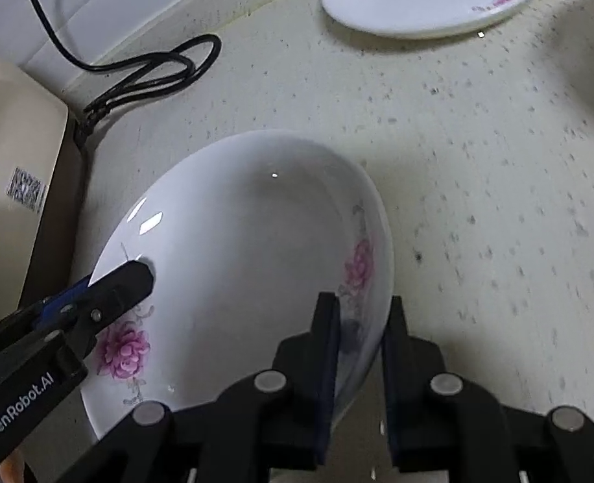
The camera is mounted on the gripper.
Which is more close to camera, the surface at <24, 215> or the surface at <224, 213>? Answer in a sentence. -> The surface at <224, 213> is closer.
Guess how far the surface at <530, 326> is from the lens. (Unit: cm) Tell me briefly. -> 10.2 cm.
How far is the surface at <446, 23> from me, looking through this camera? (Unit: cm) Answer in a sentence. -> That's 15.1 cm.
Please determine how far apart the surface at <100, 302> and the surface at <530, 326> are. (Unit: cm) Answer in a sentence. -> I'd say 15.3 cm.
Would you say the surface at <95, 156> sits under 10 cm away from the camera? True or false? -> false
